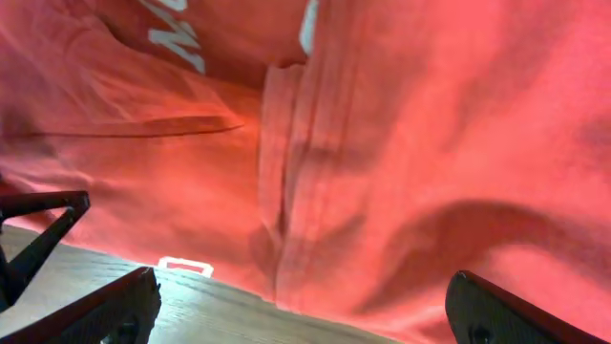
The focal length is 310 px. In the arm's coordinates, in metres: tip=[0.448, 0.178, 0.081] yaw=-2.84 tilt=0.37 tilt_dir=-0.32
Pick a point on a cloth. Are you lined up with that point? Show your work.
Cloth: pixel (387, 171)
Spot straight below the gripper: (346, 206)
Offset right in the picture ~ 0.020 m
Offset up in the picture ~ 0.019 m
Picture right, in the arm's axes = (cos(yaw), sin(yaw)) = (cos(-2.84), sin(-2.84)) = (-0.955, -0.297)
Picture up, in the arm's axes = (-sin(yaw), cos(yaw)) = (0.297, -0.955)
Move = offset right * picture right + offset up * picture up = 0.020 * (-0.955, -0.297) + 0.019 * (0.297, -0.955) = (-0.013, -0.024) m
Goal = tip + move = (0.448, 0.178) + (-0.013, -0.024) = (0.435, 0.154) m
Length of the move = sqrt((-0.013)**2 + (-0.024)**2) = 0.027 m
Lined up (within 0.02 m)? 0.027 >= 0.02, so no
